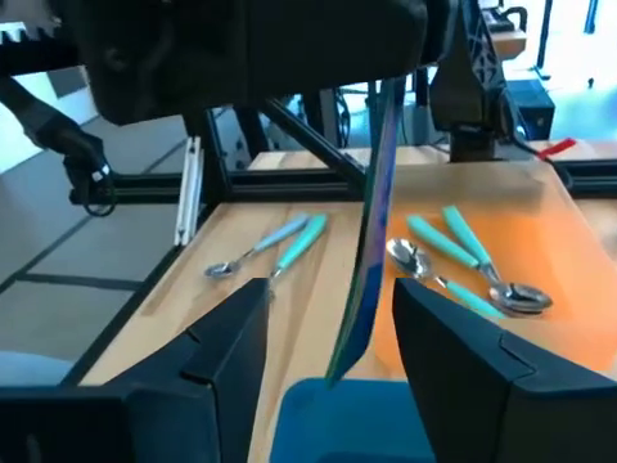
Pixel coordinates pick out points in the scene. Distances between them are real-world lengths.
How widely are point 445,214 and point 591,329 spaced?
0.23 metres

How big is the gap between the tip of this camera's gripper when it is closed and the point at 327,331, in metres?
0.28

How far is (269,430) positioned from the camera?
30.8 cm

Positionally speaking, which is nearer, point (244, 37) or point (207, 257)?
point (244, 37)

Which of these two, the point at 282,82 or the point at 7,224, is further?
the point at 7,224

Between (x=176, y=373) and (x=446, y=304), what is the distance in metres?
0.06

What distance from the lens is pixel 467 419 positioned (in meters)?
0.07

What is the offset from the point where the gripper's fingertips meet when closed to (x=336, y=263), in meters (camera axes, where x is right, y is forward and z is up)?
(0.022, 0.358, -0.016)

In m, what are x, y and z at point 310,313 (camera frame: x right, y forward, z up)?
(0.002, 0.406, -0.079)

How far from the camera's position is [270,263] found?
48.1 centimetres

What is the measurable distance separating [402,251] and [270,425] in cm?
21.4

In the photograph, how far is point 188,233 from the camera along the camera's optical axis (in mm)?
543

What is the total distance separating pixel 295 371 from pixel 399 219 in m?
0.24

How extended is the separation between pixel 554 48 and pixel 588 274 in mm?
4214

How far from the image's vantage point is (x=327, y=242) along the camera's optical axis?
503 mm

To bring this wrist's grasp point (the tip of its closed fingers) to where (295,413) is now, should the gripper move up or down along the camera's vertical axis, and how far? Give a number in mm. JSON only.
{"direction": "down", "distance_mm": 93}

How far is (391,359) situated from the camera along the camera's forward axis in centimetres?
34.6

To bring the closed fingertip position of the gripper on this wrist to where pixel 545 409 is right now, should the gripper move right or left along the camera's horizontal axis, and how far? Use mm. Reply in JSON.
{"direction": "right", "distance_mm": 22}

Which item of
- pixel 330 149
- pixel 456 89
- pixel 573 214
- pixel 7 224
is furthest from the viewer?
pixel 7 224

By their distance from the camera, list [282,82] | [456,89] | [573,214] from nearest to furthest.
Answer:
[282,82]
[573,214]
[456,89]

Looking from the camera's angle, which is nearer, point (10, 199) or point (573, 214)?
point (573, 214)

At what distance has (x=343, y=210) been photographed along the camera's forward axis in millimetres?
558

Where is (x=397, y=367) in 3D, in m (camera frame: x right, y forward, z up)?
(0.072, 0.340, -0.110)

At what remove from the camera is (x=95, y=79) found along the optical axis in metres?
0.10

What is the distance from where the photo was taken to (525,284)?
367mm

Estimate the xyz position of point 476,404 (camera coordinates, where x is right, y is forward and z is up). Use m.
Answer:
(0.028, 0.070, -0.029)

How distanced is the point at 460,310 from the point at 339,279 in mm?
359
